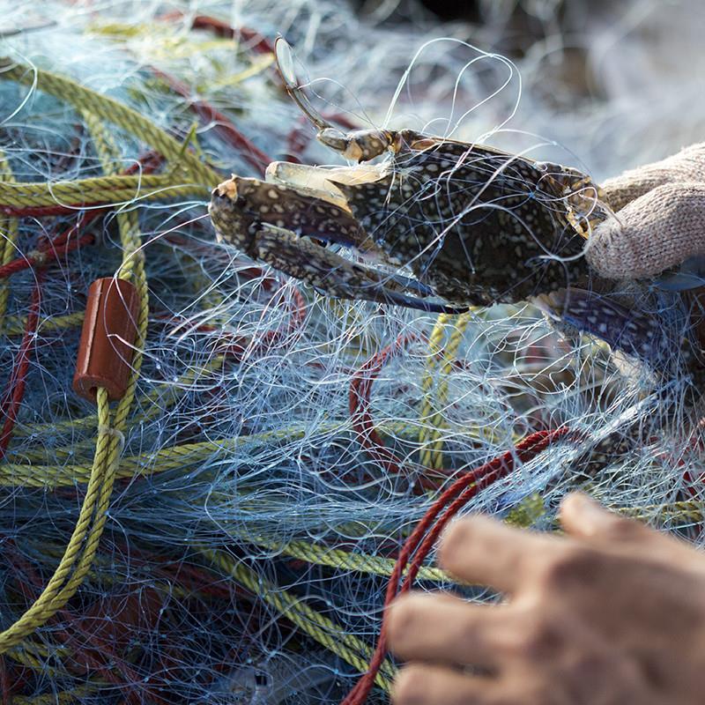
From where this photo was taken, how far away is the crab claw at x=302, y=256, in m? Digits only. 0.399
